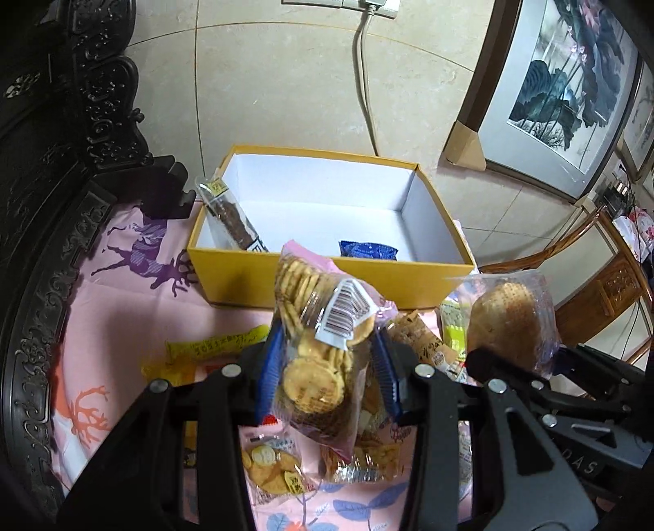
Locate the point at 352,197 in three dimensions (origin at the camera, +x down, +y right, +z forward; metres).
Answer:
(-0.120, 0.050, 0.454)

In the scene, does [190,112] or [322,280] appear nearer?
[322,280]

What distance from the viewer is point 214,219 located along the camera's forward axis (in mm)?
268

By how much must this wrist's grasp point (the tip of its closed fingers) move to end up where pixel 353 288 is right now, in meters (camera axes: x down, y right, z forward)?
(-0.023, 0.013, -0.018)

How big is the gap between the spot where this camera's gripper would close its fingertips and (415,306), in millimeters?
248

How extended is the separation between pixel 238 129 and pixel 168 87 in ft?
0.520

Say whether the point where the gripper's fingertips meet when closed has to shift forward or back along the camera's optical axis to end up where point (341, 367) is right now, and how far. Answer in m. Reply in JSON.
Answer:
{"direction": "back", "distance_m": 0.036}

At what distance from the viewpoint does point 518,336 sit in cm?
11.3

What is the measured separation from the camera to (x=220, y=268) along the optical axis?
0.241m

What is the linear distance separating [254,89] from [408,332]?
0.436 meters

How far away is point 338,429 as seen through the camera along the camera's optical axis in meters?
0.092

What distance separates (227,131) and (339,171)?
211 millimetres

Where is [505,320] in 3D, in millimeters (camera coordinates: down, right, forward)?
(36, 111, 124)

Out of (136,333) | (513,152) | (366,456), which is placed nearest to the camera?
(366,456)

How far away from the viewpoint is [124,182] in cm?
31.5

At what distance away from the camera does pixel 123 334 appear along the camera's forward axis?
0.828 feet

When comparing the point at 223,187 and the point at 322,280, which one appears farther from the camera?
the point at 223,187

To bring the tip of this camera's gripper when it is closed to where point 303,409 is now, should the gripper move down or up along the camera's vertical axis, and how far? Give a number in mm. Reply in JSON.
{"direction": "down", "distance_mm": 25}

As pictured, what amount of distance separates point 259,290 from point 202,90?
1.113 feet

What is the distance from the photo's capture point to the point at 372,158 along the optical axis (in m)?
0.390

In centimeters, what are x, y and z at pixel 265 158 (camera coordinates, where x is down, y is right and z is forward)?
(-17.0, -9.9, 38.1)

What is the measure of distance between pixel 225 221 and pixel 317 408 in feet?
0.770

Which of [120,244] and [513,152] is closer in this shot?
[120,244]

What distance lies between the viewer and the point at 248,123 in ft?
1.216

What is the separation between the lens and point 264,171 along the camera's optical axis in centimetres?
40.0

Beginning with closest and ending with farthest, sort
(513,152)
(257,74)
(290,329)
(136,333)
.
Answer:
1. (290,329)
2. (136,333)
3. (257,74)
4. (513,152)

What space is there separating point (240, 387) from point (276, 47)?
1.376 ft
